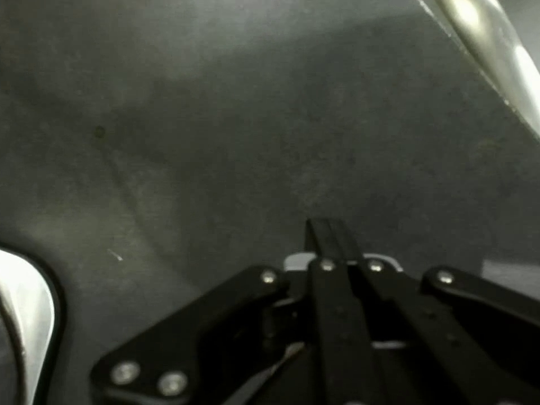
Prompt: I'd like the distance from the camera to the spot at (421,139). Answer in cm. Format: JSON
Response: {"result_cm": 18.1}

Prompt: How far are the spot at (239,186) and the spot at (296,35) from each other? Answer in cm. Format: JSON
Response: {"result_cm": 7.3}

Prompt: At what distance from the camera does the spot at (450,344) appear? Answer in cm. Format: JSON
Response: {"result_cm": 8.8}

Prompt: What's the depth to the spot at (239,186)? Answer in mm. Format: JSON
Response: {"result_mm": 197}

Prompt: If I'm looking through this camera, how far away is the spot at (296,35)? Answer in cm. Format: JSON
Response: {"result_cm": 18.7}

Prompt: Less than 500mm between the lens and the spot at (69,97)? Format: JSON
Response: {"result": true}

